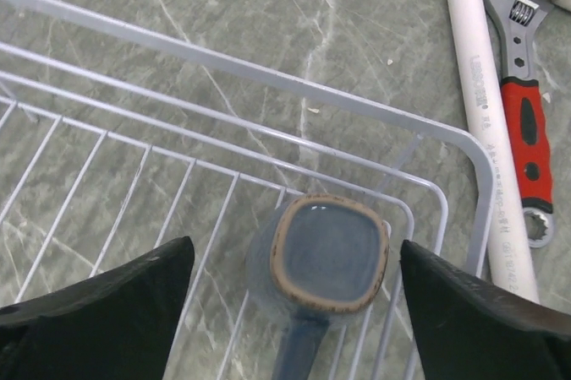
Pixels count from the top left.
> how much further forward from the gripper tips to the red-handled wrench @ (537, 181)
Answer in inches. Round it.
4 in.
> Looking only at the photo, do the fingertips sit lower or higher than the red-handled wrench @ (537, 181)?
Lower.
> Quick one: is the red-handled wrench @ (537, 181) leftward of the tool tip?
No.
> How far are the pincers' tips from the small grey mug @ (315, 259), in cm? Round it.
2 cm.
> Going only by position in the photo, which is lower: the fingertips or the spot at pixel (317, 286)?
The spot at pixel (317, 286).
